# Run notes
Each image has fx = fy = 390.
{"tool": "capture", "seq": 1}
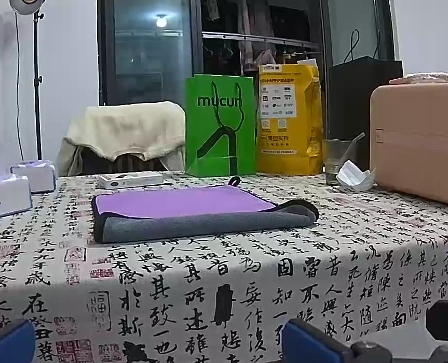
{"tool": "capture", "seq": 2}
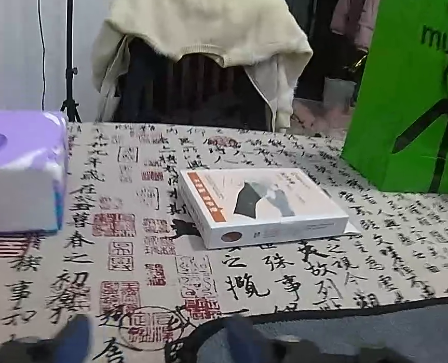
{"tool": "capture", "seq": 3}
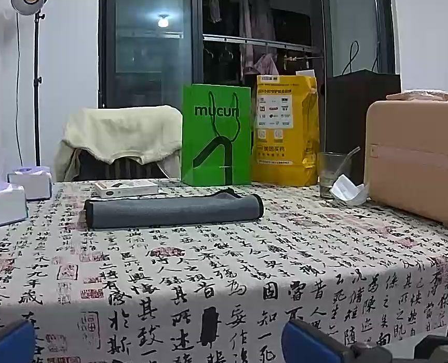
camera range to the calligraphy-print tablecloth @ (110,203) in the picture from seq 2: 33.2 cm
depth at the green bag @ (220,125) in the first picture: 101.5 cm
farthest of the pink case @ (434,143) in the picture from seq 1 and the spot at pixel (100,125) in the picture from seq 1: The spot at pixel (100,125) in the picture from seq 1
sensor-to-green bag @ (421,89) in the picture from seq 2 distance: 41.6 cm
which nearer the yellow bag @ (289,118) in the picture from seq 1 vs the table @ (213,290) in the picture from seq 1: The table
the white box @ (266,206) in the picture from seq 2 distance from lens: 32.4 cm
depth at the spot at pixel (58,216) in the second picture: 27.4 cm
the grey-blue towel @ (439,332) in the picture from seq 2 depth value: 23.0 cm
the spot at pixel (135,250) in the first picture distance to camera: 40.7 cm
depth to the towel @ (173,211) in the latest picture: 61.1 cm
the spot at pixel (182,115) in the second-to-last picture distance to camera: 124.9 cm
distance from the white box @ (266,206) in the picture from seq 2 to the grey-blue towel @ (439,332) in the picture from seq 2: 17.3 cm
